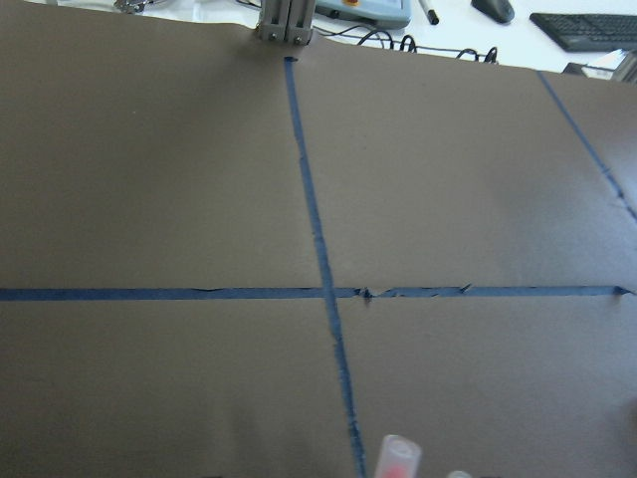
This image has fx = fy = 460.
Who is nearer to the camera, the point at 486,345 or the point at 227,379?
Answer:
point at 227,379
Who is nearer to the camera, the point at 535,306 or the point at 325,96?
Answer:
point at 535,306
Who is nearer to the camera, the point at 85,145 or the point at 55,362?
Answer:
point at 55,362
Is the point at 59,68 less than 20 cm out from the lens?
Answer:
Nope
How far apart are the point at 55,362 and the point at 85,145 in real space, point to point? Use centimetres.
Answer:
19.8
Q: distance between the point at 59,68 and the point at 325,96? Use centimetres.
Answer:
26.9
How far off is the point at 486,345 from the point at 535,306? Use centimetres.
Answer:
6.8
